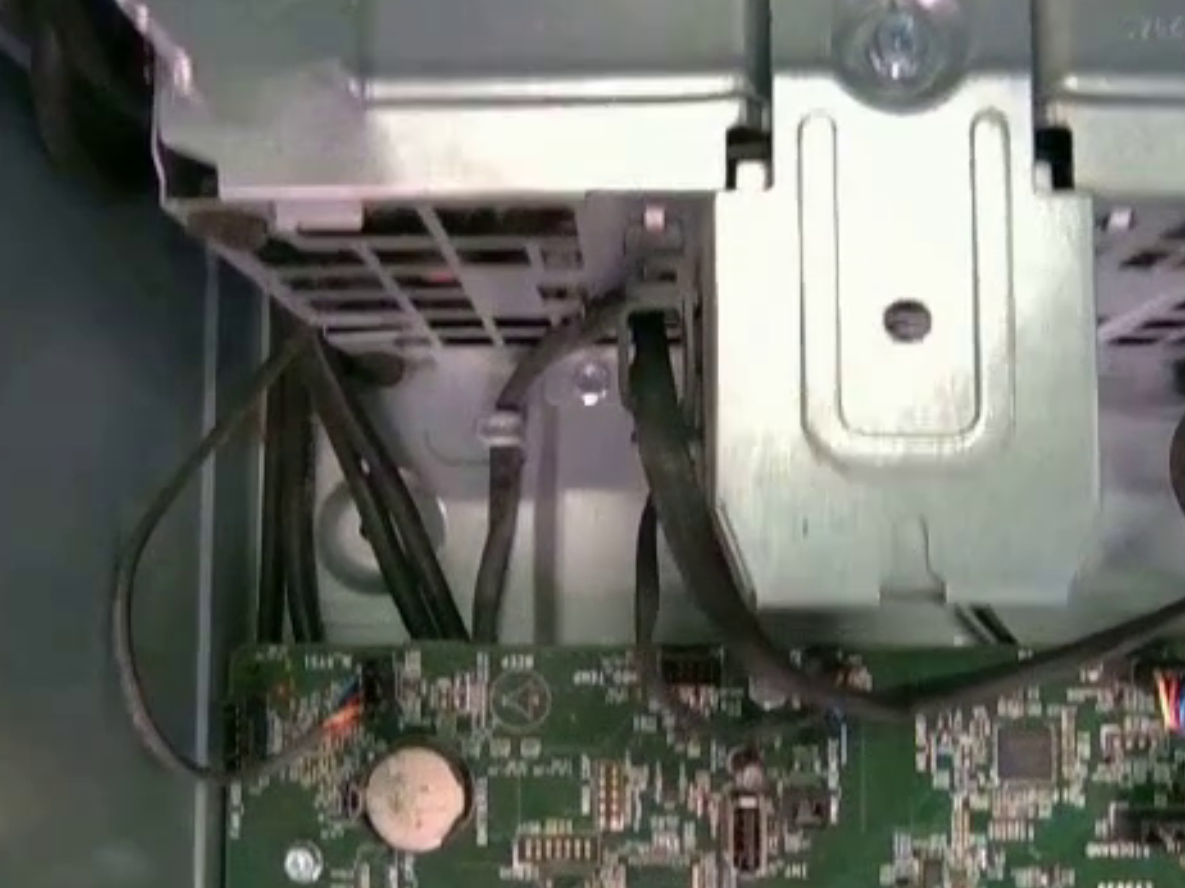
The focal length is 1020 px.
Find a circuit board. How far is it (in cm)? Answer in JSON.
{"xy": [1027, 873], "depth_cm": 20.4}
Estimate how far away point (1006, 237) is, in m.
0.128
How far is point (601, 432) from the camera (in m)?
0.224
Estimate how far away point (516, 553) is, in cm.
22.4
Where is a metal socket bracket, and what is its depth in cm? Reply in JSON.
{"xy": [886, 458], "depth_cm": 12.7}
